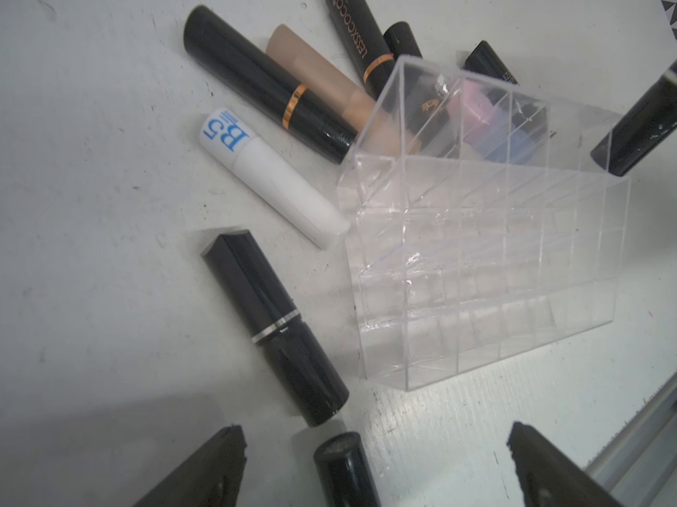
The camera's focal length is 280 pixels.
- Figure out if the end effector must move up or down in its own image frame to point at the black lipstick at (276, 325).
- up
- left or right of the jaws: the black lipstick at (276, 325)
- left
